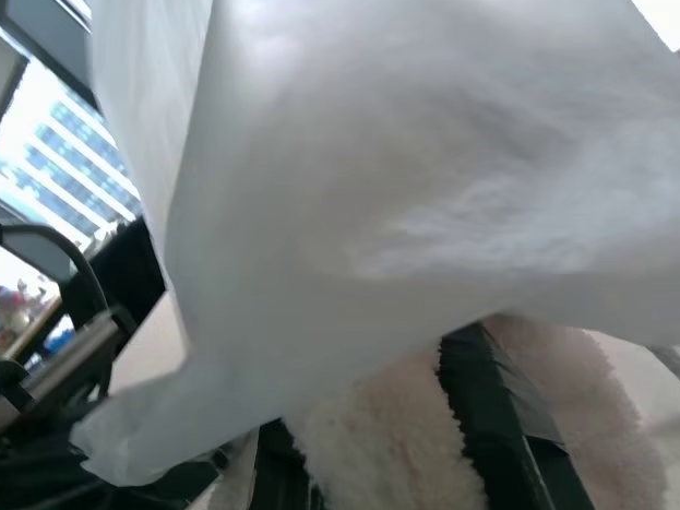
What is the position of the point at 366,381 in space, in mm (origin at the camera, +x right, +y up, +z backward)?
(4, -17, -59)

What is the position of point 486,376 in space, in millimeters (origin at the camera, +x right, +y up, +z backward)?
(21, -17, -60)

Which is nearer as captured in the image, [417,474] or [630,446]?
[417,474]

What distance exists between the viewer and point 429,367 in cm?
6.1

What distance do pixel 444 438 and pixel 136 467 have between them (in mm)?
57

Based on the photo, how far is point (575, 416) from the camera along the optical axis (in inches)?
3.45

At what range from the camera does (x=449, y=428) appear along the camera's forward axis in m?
0.056

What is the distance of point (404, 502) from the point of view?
53 mm

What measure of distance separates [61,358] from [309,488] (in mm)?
105

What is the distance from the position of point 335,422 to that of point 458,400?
0.017 meters

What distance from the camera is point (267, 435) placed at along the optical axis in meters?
0.060

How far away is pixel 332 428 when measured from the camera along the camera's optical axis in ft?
0.185

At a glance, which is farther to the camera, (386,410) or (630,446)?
(630,446)

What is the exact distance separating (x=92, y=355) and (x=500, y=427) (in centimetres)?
12.3

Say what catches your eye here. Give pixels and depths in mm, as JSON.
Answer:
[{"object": "towel", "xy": [393, 459], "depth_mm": 54}]

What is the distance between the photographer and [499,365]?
0.062 m

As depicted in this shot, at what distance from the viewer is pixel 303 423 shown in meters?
0.058
